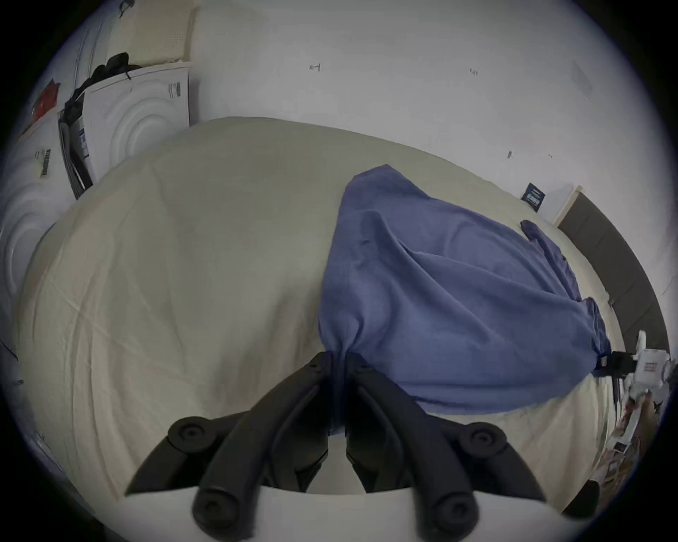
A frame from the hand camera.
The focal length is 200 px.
depth reading for the spot at (436, 265): 7.8 inches
the spot at (270, 159)–the spot at (258, 158) distance: 1.1 inches
lens-to-spot at (265, 278) distance: 6.4 inches
farther from camera (the spot at (270, 159) vs the spot at (378, 408)): The spot at (270, 159)
the spot at (198, 135) camera depth: 17.6 inches
camera-to-spot at (258, 158) distance: 12.9 inches
straight-line distance the spot at (198, 135) to the spot at (217, 184): 18.5 inches
the spot at (217, 184) z-depth: 9.7 inches
